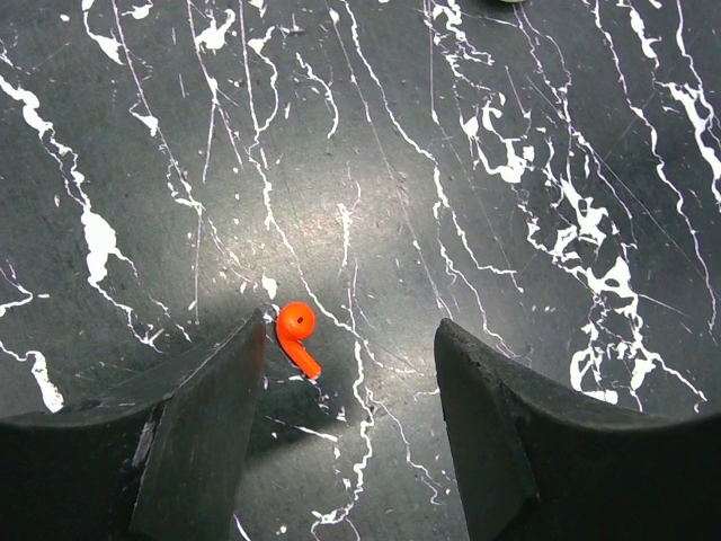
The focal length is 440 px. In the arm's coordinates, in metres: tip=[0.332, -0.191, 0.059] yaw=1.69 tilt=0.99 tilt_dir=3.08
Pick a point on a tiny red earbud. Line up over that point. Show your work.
Tiny red earbud: pixel (294, 327)
Going straight down, the gripper lands at: (320, 326)
Offset right in the picture ≈ -0.013 m
Offset up in the picture ≈ 0.000 m
Picture right, in the arm's axes = (cos(yaw), sin(yaw)) = (cos(1.69), sin(1.69)) = (-0.119, 0.993)
Picture up, in the arm's axes = (-sin(yaw), cos(yaw)) = (-0.993, -0.119)
Move = offset right × picture right + offset up × picture up = -0.013 × (-0.119, 0.993) + 0.000 × (-0.993, -0.119) = (0.002, -0.013) m
New position = tip + move = (0.332, -0.191) + (0.002, -0.013) = (0.334, -0.204) m
Distance to move = √(0.002² + (-0.013)²) = 0.013 m
Lined up before the move (within 0.02 m)? 0.013 < 0.02, so yes
